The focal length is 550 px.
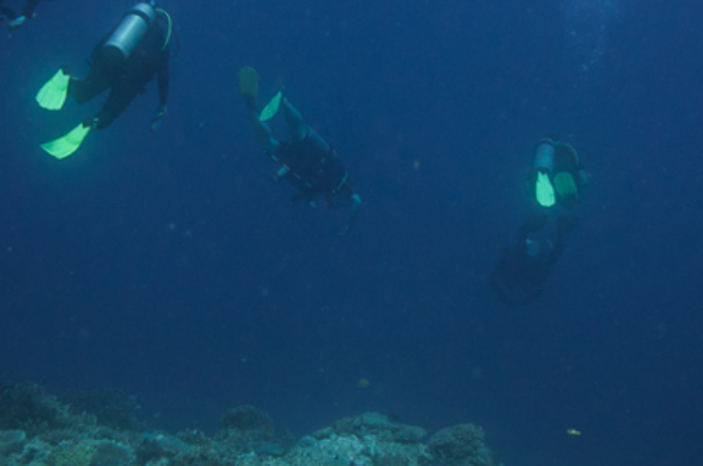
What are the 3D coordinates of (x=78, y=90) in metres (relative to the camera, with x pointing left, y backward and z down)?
(3.44, -6.76, -1.86)

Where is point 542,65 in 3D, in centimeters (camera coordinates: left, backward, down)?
(-2174, -6038, -1950)

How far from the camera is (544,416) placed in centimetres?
4875

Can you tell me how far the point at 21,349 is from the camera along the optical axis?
5150cm

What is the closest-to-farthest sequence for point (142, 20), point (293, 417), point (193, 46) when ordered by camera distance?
point (142, 20)
point (293, 417)
point (193, 46)

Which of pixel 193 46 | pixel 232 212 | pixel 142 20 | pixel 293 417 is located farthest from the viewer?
pixel 232 212

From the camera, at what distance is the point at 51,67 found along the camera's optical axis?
4640cm

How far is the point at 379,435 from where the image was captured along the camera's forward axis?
12.5 metres

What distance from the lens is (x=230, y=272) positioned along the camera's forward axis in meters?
64.2

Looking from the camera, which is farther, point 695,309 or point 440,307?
point 695,309

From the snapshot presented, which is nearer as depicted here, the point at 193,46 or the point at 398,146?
the point at 193,46

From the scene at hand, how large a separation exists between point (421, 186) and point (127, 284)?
35277 millimetres

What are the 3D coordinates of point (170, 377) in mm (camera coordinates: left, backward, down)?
(15064, -48531, 11413)

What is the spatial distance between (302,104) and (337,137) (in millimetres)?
6519

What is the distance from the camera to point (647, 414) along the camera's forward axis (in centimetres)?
5547

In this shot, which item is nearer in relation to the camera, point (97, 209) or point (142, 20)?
point (142, 20)

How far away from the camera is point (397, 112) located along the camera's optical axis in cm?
6456

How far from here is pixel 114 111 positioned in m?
7.41

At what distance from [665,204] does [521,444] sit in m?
43.3

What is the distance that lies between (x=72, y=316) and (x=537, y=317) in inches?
1921

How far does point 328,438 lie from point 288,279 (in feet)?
167

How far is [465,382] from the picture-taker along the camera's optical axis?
50.9m

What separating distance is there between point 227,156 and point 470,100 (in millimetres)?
28749
